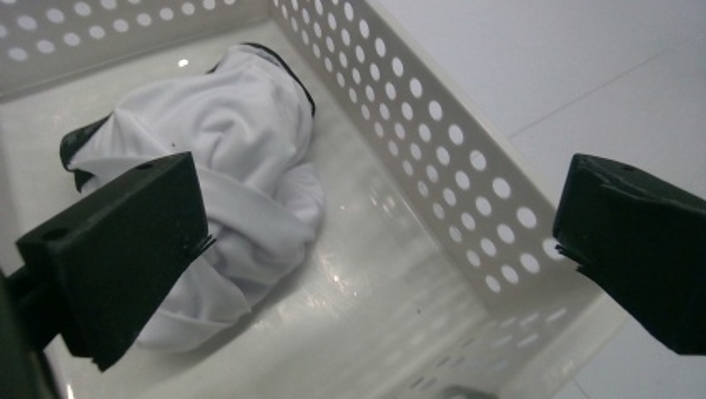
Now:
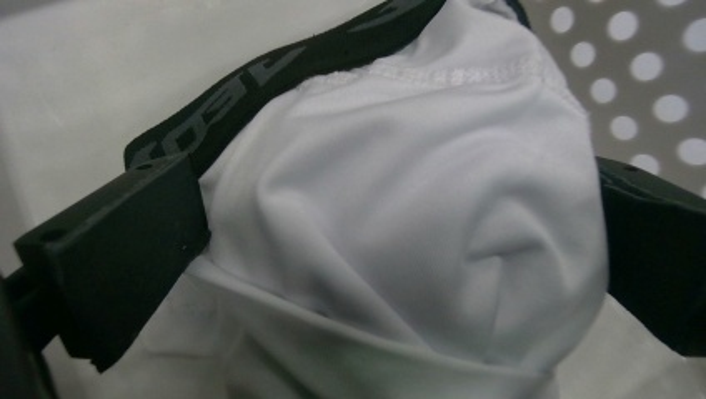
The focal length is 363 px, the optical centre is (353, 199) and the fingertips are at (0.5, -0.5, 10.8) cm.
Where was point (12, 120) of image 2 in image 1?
[13, 145]
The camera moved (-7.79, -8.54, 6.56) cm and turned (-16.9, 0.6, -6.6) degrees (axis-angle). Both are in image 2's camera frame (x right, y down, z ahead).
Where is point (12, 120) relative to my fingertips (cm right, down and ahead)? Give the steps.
Same point in image 1: (13, 145)
Lens distortion: small
With the camera's turn undone = (13, 145) rotated by (16.9, -0.6, 6.6) degrees = (-18, -20)
Disparity in y = -20 − 120 = -140 px
Pixels from centre = -20 − 199 = -219 px
Depth = (focal length × move down − pixels from centre × move ahead) / disparity = (363 × (-8.54) − (-219) × 6.56) / (-140) = (-3100.02 − (-1436.64)) / (-140) = -1663.38 / (-140) = 11.9 cm
Right of the camera = (x − centre x) × depth / focal length = (12 − 353) × 11.9 / 363 = -11.2 cm
Down from the camera = (y − centre y) × depth / focal length = (120 − 199) × 11.9 / 363 = -2.6 cm
From the fingertips = (right, down, depth) − fingertips = (-11.2, -2.6, 11.9) − (0.5, -0.5, 10.8) = (-11.7, -2.1, 1.1) cm
Between the fingers? no
